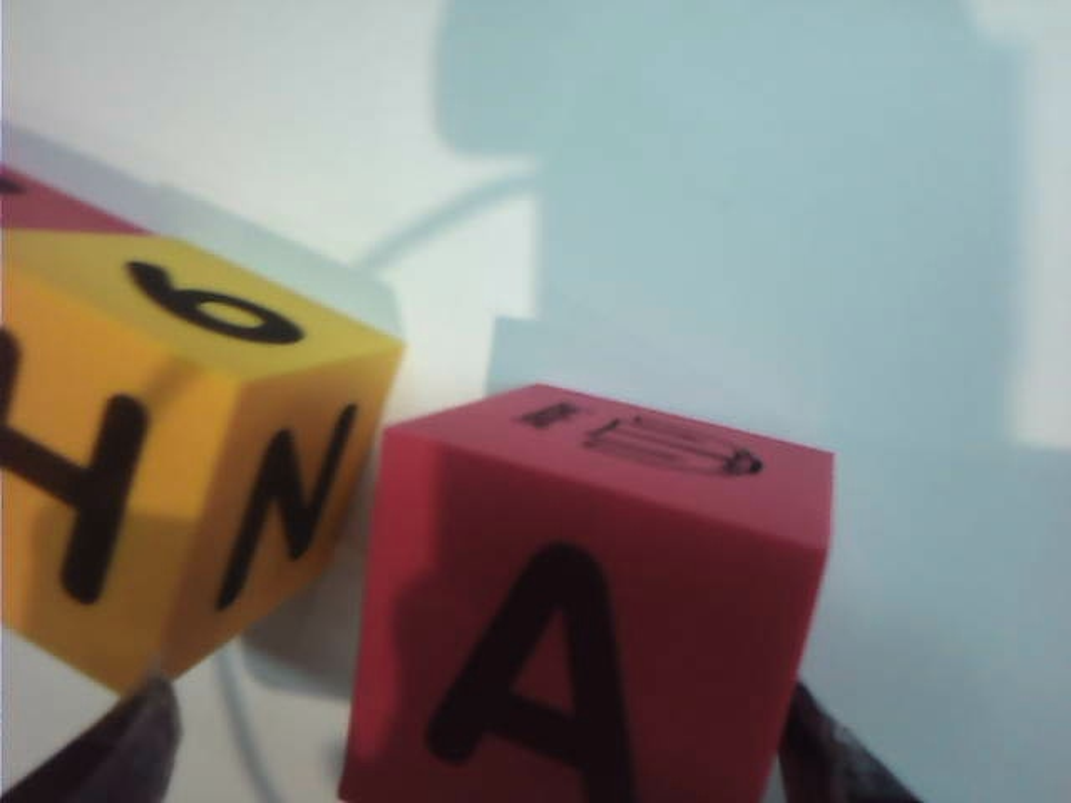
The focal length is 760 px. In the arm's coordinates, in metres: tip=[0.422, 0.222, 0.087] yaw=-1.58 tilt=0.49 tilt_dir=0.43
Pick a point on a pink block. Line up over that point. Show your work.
Pink block: pixel (30, 204)
Where the gripper would land: (473, 694)
Gap right in the image ≈ -0.087 m
Gap up in the image ≈ 0.064 m
Image right, in the arm's axes = (cos(yaw), sin(yaw)) = (cos(-1.58), sin(-1.58)) = (-0.009, -1.000)
Image up, in the arm's axes = (-sin(yaw), cos(yaw)) = (1.000, -0.009)
Move = gap right × image right + gap up × image up = -0.087 × (-0.009, -1.000) + 0.064 × (1.000, -0.009) = (0.065, 0.086) m
Goal = tip + move = (0.422, 0.222) + (0.065, 0.086) = (0.487, 0.308) m
Distance to move = √(0.065² + 0.086²) = 0.108 m
Lined up already (within 0.02 m)? 0.108 ≥ 0.02, so no
